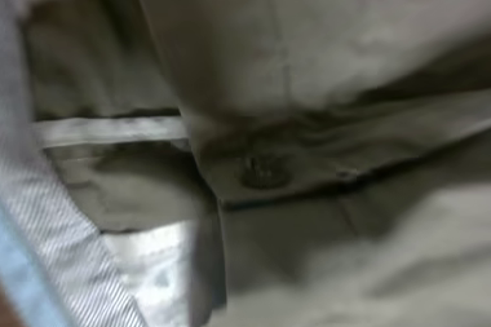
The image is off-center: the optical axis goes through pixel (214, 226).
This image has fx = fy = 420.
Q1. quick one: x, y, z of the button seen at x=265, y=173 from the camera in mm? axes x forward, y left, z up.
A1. 152, -18, 19

